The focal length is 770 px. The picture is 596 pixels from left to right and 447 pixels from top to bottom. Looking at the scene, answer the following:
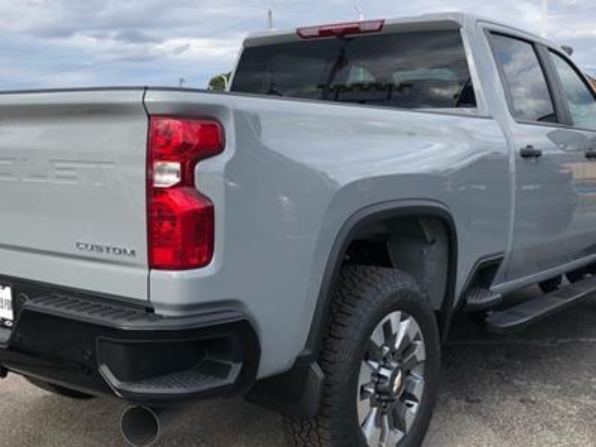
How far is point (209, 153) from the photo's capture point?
227 cm

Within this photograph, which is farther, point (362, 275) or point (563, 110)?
point (563, 110)

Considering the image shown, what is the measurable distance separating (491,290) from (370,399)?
3.98ft

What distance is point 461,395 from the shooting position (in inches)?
166

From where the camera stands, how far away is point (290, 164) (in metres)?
2.51

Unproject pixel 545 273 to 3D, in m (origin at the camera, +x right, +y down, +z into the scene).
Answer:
(1.44, 0.29, 4.56)

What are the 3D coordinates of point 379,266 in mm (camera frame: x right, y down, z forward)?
(362, 192, 3474)

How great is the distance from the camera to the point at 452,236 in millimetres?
3466

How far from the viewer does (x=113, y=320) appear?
2.24 m

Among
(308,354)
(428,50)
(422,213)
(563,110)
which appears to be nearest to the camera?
(308,354)

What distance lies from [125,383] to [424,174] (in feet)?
5.11

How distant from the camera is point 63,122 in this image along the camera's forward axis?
244cm

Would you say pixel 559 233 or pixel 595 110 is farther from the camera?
pixel 595 110

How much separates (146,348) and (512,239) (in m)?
2.36

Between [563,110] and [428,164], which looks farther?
[563,110]

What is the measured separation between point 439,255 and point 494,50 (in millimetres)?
1253

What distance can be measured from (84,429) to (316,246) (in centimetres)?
178

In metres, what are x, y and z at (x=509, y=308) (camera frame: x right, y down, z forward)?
(1.21, 0.48, 4.47)

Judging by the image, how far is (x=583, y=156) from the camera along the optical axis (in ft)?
15.7

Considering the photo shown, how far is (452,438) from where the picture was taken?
3615mm

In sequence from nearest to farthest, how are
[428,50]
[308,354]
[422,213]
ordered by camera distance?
[308,354], [422,213], [428,50]

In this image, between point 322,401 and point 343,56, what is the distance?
211 centimetres

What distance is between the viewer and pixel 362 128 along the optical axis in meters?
2.87
